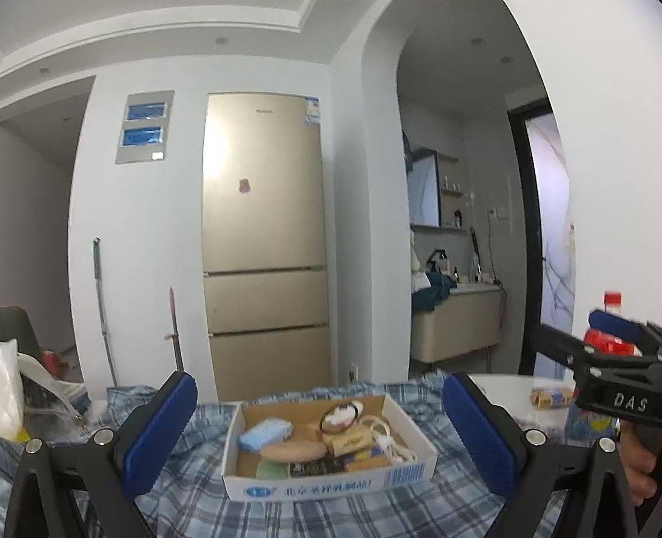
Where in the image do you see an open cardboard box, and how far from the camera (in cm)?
(326, 478), 24.5 cm

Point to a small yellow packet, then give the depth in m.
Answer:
(552, 396), 0.377 m

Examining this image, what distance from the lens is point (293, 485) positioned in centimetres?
24.1

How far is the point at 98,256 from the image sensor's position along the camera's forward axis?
1.320m

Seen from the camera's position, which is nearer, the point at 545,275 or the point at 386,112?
the point at 386,112

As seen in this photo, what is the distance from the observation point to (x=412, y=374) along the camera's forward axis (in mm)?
2008

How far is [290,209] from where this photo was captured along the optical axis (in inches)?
48.07

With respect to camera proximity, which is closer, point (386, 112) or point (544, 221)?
point (386, 112)

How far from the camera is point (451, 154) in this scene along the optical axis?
2175mm

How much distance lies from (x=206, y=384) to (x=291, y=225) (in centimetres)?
109.0

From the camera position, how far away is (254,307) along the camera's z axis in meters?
1.172

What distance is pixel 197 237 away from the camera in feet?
5.070

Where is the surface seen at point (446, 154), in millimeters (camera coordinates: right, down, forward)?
(938, -943, 2151)

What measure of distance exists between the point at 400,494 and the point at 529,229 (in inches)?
81.65

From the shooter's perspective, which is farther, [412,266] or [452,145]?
[452,145]

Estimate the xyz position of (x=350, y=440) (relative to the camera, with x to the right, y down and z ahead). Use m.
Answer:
(0.025, 0.209, 0.320)

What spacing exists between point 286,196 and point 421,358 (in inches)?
46.21

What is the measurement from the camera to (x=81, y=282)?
1.284m

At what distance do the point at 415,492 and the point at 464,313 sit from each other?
155.2 cm

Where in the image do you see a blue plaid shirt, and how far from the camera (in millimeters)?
[321,536], 193 millimeters
